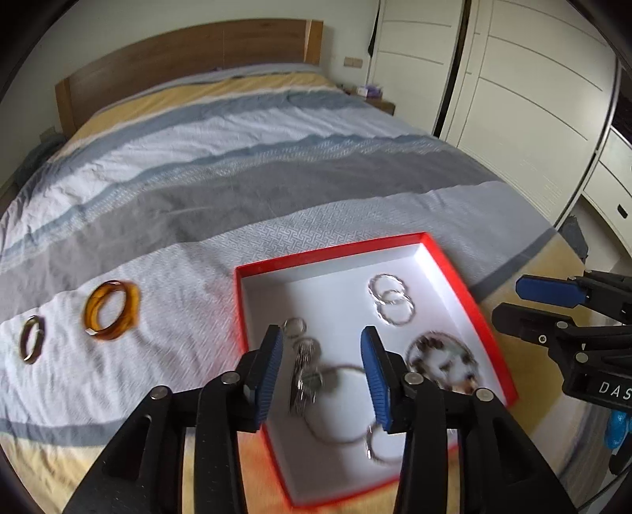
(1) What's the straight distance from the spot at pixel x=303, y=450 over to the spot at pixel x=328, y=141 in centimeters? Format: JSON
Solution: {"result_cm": 53}
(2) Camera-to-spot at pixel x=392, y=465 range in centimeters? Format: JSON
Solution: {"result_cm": 14}
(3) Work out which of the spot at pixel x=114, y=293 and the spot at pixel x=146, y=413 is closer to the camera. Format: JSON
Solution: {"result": "spot at pixel x=146, y=413"}
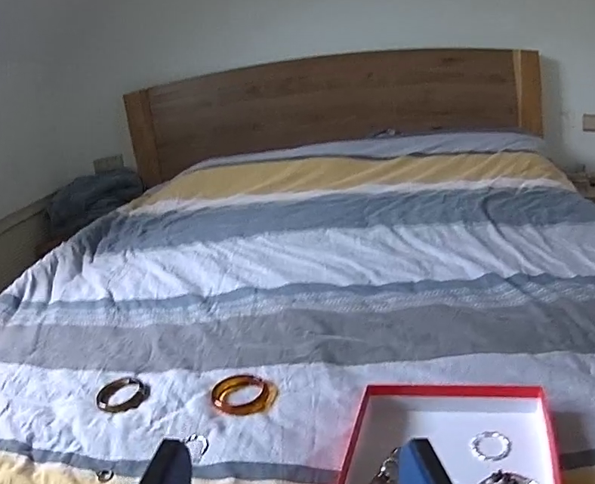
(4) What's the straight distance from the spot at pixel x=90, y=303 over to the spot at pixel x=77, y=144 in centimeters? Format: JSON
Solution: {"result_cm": 157}
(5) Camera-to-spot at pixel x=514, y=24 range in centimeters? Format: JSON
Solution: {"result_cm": 174}
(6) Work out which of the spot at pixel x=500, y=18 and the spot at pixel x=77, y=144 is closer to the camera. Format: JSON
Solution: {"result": "spot at pixel x=500, y=18"}
